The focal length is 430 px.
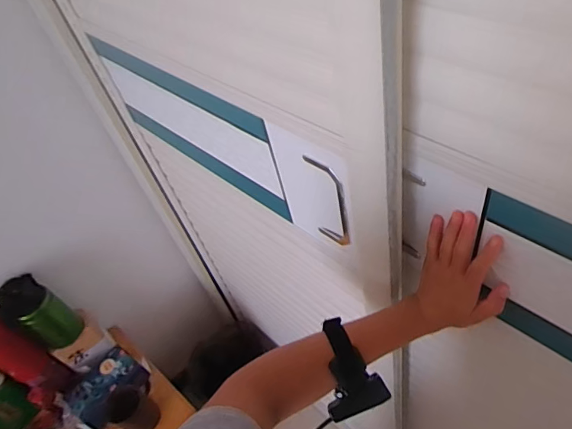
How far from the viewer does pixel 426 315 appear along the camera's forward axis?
0.478m

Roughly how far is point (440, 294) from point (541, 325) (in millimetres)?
102

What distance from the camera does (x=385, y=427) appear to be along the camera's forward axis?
1320 mm

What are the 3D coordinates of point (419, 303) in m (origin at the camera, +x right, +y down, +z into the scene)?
(0.155, 0.102, 0.481)

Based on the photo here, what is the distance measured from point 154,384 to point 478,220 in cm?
95.8

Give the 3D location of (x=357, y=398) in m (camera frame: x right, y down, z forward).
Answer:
(0.081, 0.205, 0.475)

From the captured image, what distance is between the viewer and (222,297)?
1.359m

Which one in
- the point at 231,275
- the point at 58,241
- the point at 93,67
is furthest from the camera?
the point at 231,275

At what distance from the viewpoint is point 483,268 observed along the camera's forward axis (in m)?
0.410

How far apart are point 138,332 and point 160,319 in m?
0.064

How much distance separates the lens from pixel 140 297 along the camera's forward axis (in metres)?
1.192

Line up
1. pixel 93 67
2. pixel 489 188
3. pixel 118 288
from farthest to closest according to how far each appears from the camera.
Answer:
pixel 118 288 > pixel 93 67 > pixel 489 188

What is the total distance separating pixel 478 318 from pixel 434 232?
0.104 meters

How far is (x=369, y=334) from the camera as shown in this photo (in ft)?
1.600

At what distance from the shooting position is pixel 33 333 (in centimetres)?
101.4

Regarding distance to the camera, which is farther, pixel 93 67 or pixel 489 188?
pixel 93 67

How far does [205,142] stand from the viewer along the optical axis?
0.686m

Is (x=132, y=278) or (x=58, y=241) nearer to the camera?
(x=58, y=241)

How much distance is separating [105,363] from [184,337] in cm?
26.9

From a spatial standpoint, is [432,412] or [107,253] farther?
[107,253]

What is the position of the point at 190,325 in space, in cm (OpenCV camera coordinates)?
(-28.3, 33.5, 133.6)

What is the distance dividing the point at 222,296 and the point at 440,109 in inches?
43.77

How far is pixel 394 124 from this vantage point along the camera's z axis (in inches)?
13.32
